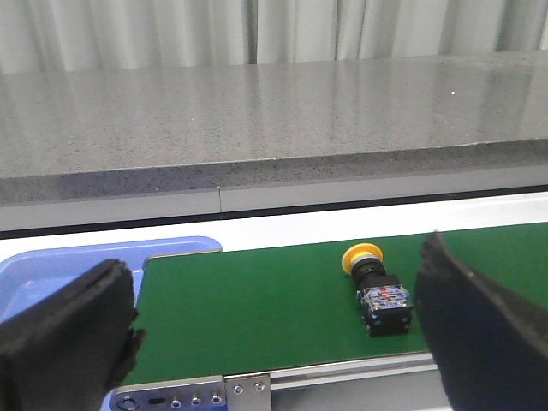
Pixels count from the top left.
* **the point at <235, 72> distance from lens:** 109.0 centimetres
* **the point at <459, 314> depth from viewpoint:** 9.2 centimetres
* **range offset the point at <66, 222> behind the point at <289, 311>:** 23.6 centimetres
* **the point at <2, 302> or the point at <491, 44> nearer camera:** The point at <2, 302>
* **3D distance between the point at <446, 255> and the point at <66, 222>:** 60.4 centimetres
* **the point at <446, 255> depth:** 9.8 centimetres
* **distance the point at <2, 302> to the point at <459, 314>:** 51.2 centimetres
